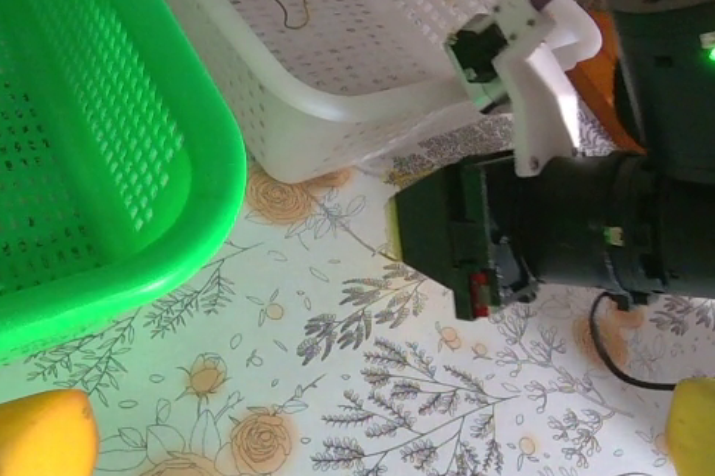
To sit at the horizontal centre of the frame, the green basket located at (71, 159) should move right.
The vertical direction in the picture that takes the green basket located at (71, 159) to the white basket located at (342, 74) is up.
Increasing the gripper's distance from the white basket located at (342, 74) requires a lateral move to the right.
